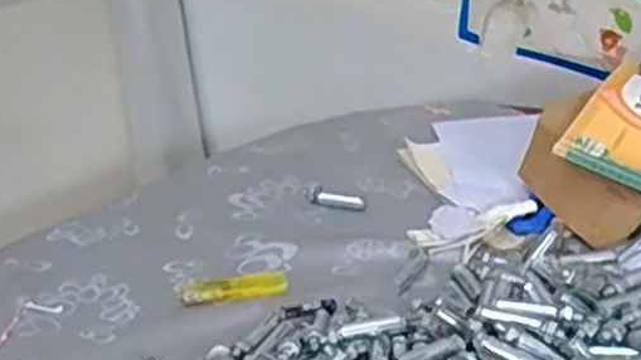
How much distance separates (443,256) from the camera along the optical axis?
657 millimetres

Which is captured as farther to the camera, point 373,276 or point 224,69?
point 224,69

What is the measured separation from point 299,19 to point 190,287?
79.3 cm

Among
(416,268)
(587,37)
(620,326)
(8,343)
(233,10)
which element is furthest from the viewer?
(233,10)

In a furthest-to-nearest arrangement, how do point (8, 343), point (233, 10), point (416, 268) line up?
point (233, 10)
point (416, 268)
point (8, 343)

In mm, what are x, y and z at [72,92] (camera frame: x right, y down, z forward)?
(-384, -135, 1329)

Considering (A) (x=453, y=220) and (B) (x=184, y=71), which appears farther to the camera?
(B) (x=184, y=71)

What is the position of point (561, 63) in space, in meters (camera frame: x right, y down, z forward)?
(0.260, -0.126, 0.922)

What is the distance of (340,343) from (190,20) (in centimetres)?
94.7

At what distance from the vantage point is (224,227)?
2.362ft

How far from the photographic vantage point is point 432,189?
74.3 centimetres

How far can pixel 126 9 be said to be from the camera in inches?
52.14

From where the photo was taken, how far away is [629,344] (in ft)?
1.705

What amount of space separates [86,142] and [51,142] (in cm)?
5.7

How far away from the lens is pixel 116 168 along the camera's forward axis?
56.05 inches

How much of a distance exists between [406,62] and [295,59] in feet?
0.595

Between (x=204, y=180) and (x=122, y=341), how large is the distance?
0.734 feet

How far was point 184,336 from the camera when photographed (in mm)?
598

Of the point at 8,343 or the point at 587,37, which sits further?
the point at 587,37

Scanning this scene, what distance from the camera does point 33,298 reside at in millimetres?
624

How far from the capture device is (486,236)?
66.8 centimetres

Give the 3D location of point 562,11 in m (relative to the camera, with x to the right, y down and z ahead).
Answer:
(0.248, -0.173, 0.878)

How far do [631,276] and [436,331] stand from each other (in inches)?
5.42
